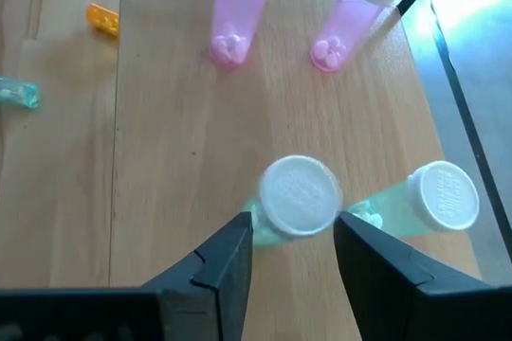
Input: The distance from the gripper fingertips to the white cap at (299, 189) is what?
Output: approx 0.7 inches
Input: Estimate the distance between the fingertips and the pink bottle at (356, 13).
Output: Something like 4.7 inches.
Input: how far should the hand go to the side and up or down to be in front of the white-capped bottle at (429, 204)
Output: Move 1.9 inches right and 0.2 inches up.
